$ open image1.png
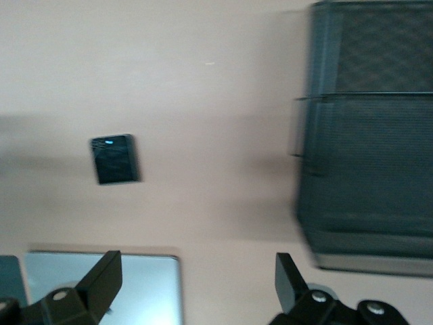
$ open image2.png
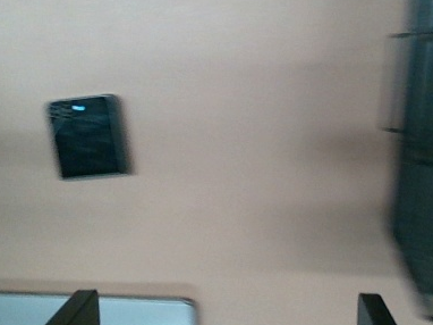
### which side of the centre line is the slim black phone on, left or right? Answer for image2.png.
Left.

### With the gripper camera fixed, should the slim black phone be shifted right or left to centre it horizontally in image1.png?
Right.

